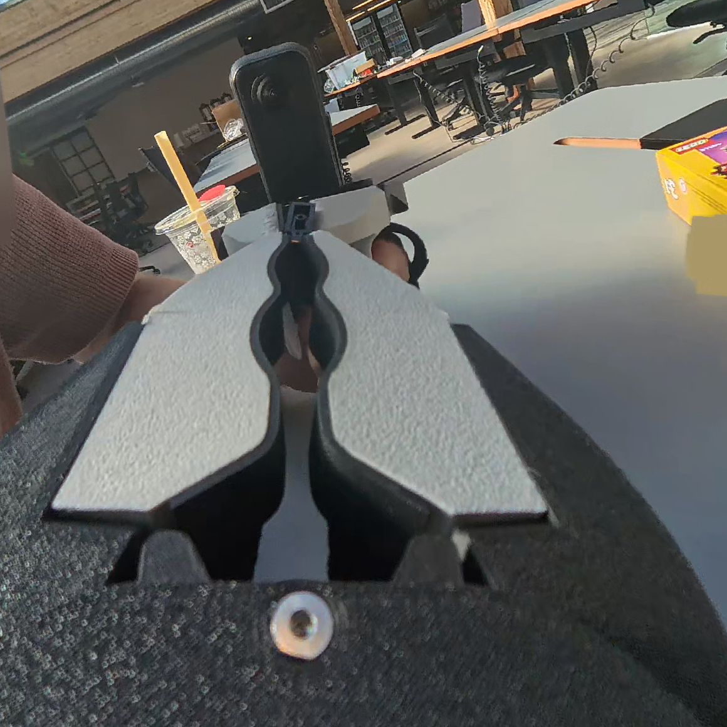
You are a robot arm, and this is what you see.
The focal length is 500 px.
1. Next: the spot at column 499, row 170 or the straw @ column 180, row 172, which is closer to the camera?
A: the straw @ column 180, row 172
B: the spot at column 499, row 170
A
2. Measured from the camera, is the spot at column 462, row 120 farther than the spot at column 240, row 374?
A: Yes
B: No
A
3. Distance of the spot at column 41, row 229 from the lens?
A: 59.2 centimeters
B: 33.4 centimeters
C: 18.9 centimeters
B
4. Which has the lower depth value, the spot at column 657, row 192 or the spot at column 385, row 423?
A: the spot at column 385, row 423
B: the spot at column 657, row 192
A
